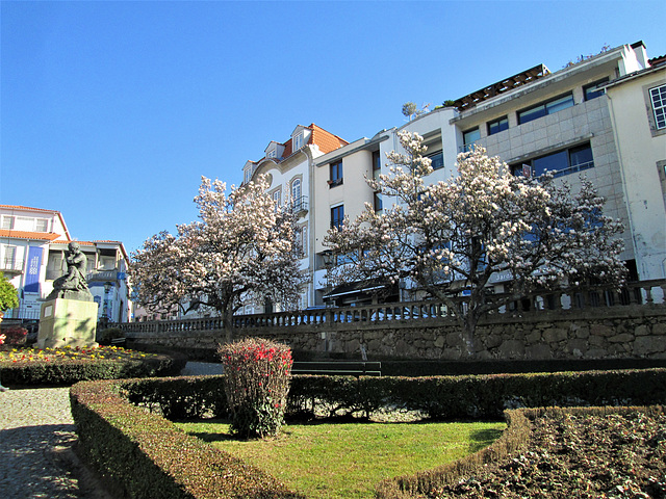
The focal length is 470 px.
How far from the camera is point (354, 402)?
955cm

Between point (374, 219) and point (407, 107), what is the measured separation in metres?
18.5

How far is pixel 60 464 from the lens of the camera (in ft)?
22.4

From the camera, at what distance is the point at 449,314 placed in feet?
59.1

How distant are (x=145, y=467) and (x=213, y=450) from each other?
655 millimetres

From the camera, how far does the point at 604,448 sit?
5555 mm

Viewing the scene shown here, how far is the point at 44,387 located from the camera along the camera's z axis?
13305mm

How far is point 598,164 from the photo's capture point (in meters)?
20.0

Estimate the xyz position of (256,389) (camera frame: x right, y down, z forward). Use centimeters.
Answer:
(-133, 243, 812)

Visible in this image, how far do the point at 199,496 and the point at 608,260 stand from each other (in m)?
14.9

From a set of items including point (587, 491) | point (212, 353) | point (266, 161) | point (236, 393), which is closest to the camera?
point (587, 491)

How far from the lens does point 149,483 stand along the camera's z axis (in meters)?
4.35

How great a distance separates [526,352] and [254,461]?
491 inches

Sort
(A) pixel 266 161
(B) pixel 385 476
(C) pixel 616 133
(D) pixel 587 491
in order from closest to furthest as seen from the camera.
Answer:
(D) pixel 587 491 < (B) pixel 385 476 < (C) pixel 616 133 < (A) pixel 266 161

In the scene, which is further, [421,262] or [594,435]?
[421,262]

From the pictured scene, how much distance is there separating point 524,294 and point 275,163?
26011 millimetres

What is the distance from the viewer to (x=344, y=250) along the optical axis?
1794 cm

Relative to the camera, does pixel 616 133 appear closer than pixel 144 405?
No

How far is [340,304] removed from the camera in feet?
101

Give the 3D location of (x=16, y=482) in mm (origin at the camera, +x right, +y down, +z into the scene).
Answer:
(-4050, 2986, 5977)

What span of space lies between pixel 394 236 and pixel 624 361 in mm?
7959

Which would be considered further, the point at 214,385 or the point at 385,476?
the point at 214,385

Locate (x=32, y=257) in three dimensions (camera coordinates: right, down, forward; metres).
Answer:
(-28.71, 0.75, 44.72)
